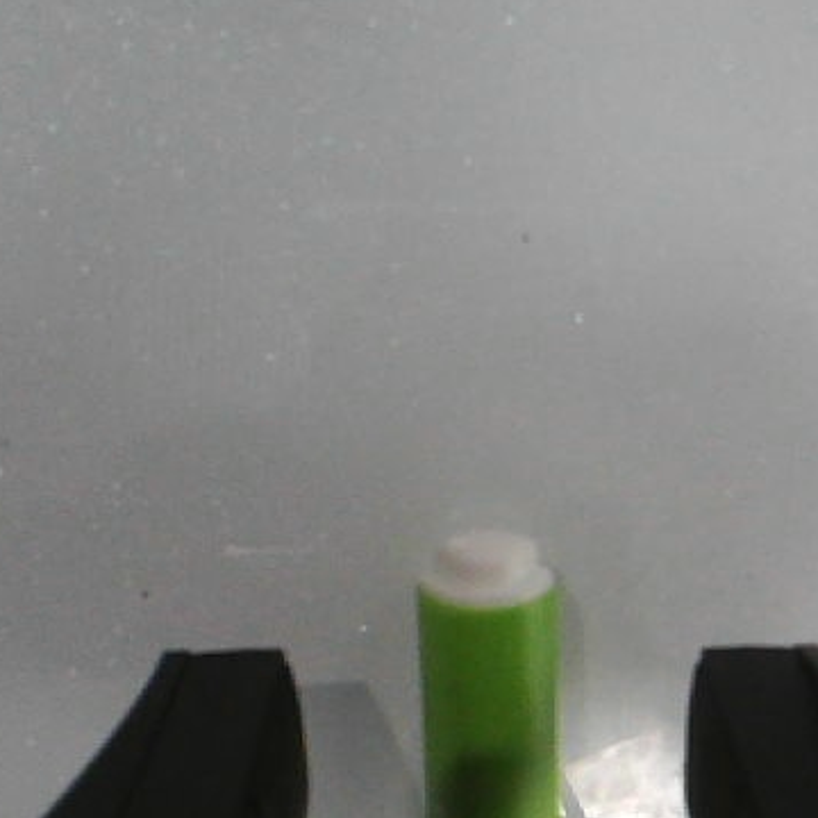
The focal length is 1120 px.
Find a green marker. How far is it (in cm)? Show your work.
Pixel: (487, 591)
Edges: (426, 770), (558, 768)
Span in the image = √((558 − 426)² + (770 − 768)²) = 132 px
Physical span ≈ 1.5 cm
Distance from the camera = focal length × physical span ÷ span in the image = 1120 × 1.5 ÷ 132 = 12.7 cm
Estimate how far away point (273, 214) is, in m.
0.130
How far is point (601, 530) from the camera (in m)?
0.135
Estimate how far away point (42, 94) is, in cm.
12.8
